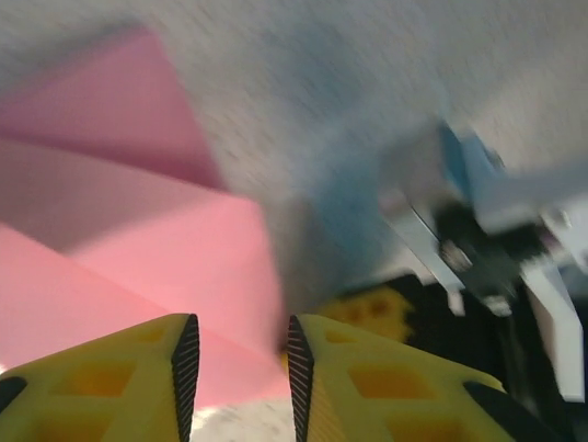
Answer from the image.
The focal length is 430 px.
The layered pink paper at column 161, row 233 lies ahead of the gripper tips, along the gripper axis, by 6.1 cm.
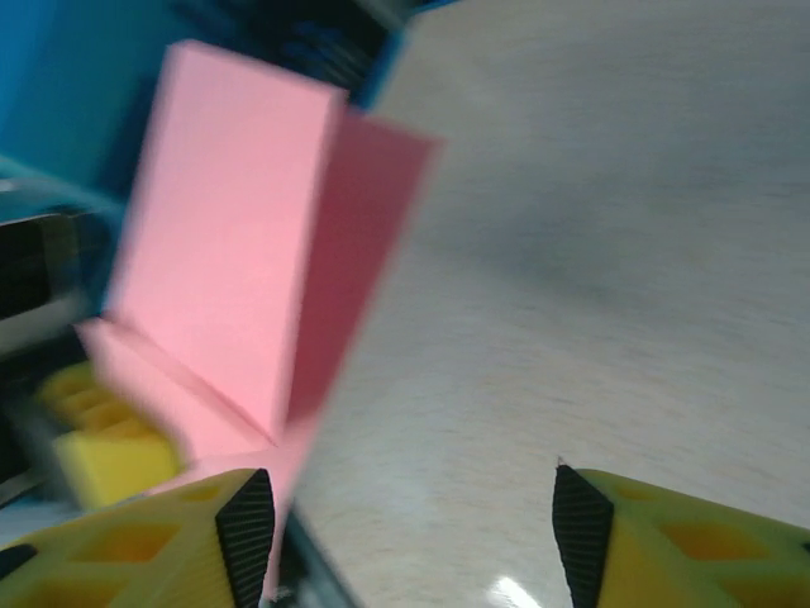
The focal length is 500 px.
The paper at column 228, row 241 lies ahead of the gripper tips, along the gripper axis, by 6.9 cm.
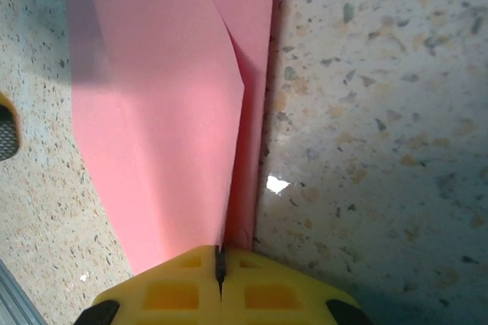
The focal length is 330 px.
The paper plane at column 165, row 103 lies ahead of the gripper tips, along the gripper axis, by 2.1 cm.
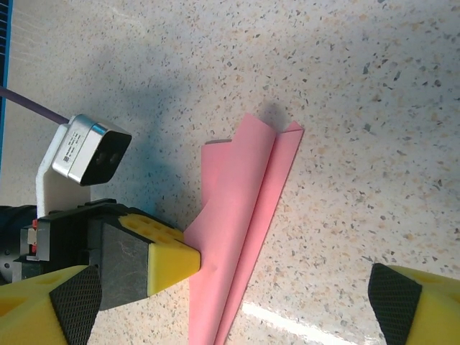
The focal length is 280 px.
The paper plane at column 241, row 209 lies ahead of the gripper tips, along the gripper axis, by 8.6 cm.
